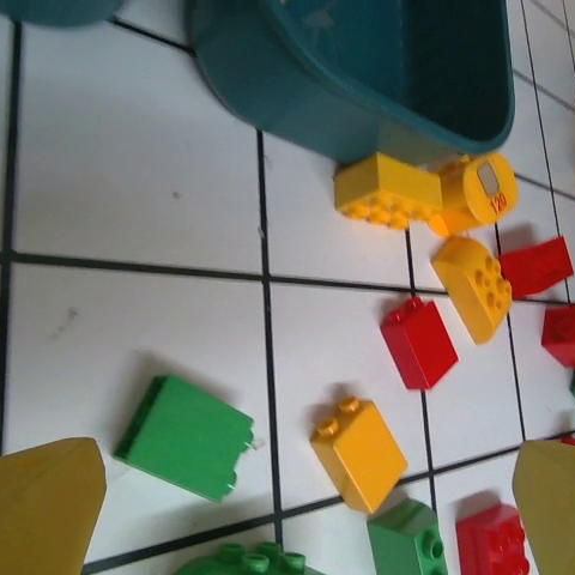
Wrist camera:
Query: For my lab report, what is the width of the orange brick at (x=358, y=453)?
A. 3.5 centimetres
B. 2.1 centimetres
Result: A
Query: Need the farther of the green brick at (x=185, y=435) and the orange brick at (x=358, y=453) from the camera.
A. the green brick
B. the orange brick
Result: B
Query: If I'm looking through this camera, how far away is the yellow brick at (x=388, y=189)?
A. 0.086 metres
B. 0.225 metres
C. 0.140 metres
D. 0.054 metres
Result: B
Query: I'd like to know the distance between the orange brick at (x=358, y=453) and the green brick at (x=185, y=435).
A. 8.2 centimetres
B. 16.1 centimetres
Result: A
